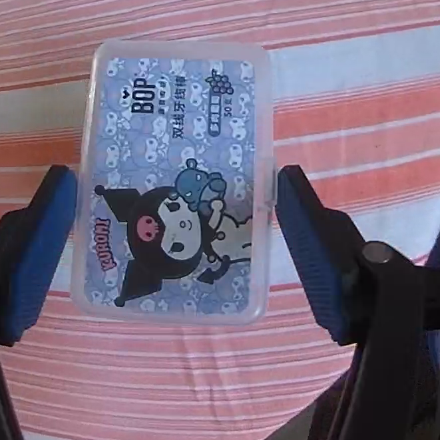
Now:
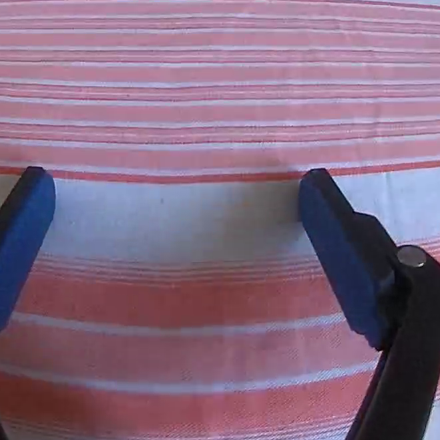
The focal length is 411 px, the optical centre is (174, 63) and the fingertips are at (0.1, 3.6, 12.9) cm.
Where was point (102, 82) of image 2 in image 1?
[83, 17]
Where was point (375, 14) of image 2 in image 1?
out of view
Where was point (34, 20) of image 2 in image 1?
out of view
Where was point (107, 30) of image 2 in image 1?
out of view
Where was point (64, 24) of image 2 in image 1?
out of view
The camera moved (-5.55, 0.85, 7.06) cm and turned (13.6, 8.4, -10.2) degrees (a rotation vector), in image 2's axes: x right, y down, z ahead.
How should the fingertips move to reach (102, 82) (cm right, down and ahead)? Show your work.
Match in image 1: (83, 17)
Lens distortion: small
Corrected for the turn = (83, 17) rotated by (-13.6, -8.4, 10.2) degrees = (19, 93)
Disparity in x = 19 - 102 = -83 px
Pixels from centre = 19 - 174 = -155 px
Depth = (focal length × move right - pixels from centre × move ahead) / disparity = (411 × (-5.55) - (-155) × 7.06) / (-83) = (-2281.05 - (-1094.3)) / (-83) = -1186.75 / (-83) = 14.3 cm
Right of the camera = (x - centre x) × depth / focal length = (102 - 174) × 14.3 / 411 = -2.5 cm
Down from the camera = (y - centre y) × depth / focal length = (82 - 63) × 14.3 / 411 = 0.7 cm
Offset = (right, down, depth) - fingertips = (-2.5, 0.7, 14.3) - (0.1, 3.6, 12.9) = (-2.6, -2.9, 1.4) cm
Between the fingers? no
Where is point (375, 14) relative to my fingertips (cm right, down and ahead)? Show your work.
Match in image 1: out of view, so can't triangulate
Estimated depth ≈ 16.6 cm
Right of the camera ≈ 8.9 cm
Down from the camera ≈ -2.1 cm
Offset = (right, down, depth) - fingertips = (8.9, -2.1, 16.6) - (0.1, 3.6, 12.9) = (8.8, -5.7, 3.7) cm
Between the fingers? no
